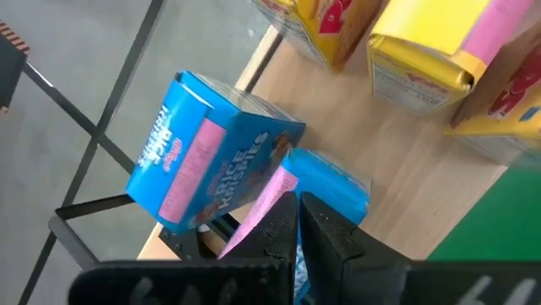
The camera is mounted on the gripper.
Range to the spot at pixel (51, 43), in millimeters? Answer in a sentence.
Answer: The distance from the camera to the spot at pixel (51, 43) is 1660 mm.
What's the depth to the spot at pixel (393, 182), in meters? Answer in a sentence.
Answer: The spot at pixel (393, 182) appears at a camera distance of 0.211 m.
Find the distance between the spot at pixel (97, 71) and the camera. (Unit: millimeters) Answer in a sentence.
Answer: The camera sees the spot at pixel (97, 71) at a depth of 1538 mm.
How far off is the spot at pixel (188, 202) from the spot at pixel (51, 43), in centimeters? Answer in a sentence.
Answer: From the spot at pixel (51, 43) to the spot at pixel (188, 202) it is 213.3 cm.
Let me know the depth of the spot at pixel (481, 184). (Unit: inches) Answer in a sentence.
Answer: From the lens, the spot at pixel (481, 184) is about 7.5 in away.
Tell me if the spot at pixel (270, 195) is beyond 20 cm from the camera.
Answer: No.
